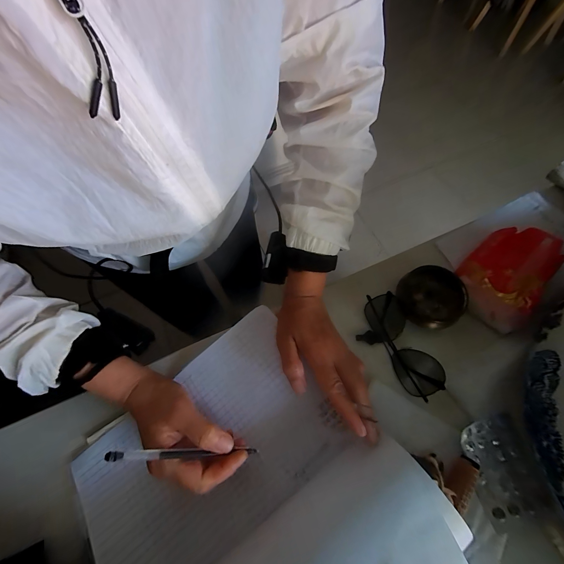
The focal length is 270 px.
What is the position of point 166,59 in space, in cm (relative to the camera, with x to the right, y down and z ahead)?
(-6.1, -11.9, 14.5)

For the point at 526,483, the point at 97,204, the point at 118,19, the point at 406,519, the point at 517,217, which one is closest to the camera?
the point at 118,19

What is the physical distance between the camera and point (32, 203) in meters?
0.175

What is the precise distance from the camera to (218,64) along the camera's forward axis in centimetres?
18.1

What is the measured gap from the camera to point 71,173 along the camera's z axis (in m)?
0.176

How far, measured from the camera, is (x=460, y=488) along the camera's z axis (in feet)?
0.919

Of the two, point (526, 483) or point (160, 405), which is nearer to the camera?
point (160, 405)

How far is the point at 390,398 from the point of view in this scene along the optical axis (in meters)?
0.334

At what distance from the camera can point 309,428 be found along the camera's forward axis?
0.314m

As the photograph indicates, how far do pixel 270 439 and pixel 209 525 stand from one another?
106mm

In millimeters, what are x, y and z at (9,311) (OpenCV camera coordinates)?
(-265, 28, 264)

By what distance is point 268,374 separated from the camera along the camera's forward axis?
13.42 inches

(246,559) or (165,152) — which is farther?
(246,559)

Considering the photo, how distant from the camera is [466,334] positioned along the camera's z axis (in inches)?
14.61

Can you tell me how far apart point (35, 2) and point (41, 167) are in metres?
0.086

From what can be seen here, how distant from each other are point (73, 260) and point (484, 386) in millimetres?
847

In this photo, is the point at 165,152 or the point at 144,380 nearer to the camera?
the point at 165,152

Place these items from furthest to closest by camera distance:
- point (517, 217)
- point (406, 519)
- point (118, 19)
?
point (517, 217)
point (406, 519)
point (118, 19)

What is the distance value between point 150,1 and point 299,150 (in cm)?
20.8

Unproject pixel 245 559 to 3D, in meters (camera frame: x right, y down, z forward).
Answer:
(-0.036, 0.276, 0.270)

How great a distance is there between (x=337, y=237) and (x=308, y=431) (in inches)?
8.99

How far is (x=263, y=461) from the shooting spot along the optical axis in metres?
0.301

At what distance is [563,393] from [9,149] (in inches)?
18.72
